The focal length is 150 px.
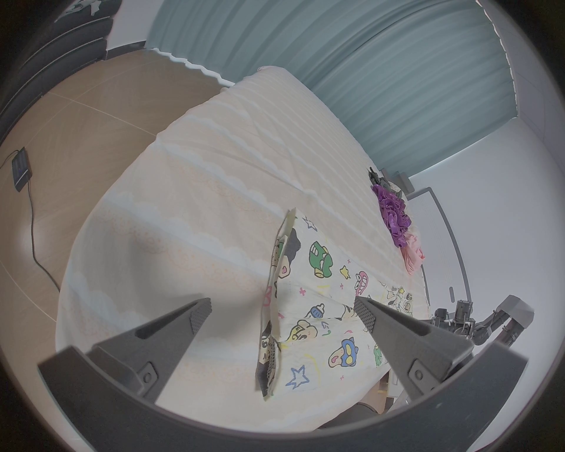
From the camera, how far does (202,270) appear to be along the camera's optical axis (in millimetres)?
109

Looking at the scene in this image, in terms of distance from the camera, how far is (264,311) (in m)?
0.128

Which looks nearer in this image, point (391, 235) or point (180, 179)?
point (180, 179)

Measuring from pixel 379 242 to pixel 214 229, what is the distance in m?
0.469

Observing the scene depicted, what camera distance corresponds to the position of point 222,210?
0.465 ft

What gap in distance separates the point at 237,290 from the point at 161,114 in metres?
0.953

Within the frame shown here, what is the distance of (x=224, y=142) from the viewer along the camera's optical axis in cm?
17.7

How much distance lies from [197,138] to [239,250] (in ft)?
0.467

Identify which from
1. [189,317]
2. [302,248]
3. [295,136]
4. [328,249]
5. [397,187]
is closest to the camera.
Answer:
[189,317]

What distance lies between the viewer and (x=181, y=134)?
14.4 centimetres

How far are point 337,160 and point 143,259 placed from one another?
50.2 cm

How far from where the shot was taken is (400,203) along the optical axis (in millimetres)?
636

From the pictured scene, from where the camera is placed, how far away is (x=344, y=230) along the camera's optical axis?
0.288 metres

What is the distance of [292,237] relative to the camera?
0.173 m

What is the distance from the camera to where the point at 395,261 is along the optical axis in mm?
492

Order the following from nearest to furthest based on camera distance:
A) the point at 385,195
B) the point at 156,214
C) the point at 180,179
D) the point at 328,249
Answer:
the point at 156,214
the point at 180,179
the point at 328,249
the point at 385,195

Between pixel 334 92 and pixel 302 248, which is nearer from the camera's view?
pixel 302 248

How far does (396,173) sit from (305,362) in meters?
2.371

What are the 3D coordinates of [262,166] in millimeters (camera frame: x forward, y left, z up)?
(205, 27, 83)

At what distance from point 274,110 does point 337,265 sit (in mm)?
365

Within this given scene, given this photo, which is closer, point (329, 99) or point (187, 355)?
point (187, 355)

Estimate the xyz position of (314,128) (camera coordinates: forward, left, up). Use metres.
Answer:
(0.442, -0.109, 0.319)

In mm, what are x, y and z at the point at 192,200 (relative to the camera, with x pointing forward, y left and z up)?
(126, 81, 23)
